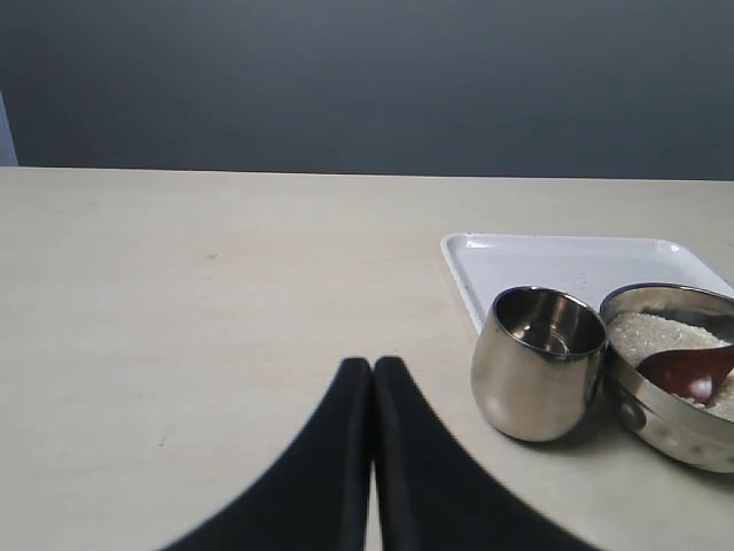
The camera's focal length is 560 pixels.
Pixel (x=271, y=178) sits 69.1 cm from the camera.
distance from pixel (x=122, y=495) to pixel (x=271, y=178) is roughly 44.1 cm
Pixel (x=125, y=369) lies at roughly 39.4 cm from the camera.
As the crow flies, pixel (x=713, y=82) to pixel (x=92, y=251) is 93.4 cm.
The distance between the lens and pixel (x=92, y=251) is 51.7 cm.
Going straight from pixel (x=125, y=369) to pixel (x=684, y=223) covers 63.4 cm.
From the lens, pixel (x=684, y=223) is about 68.7 cm away.
Seen from the camera, pixel (x=379, y=426) lies at a depth of 9.6 cm.
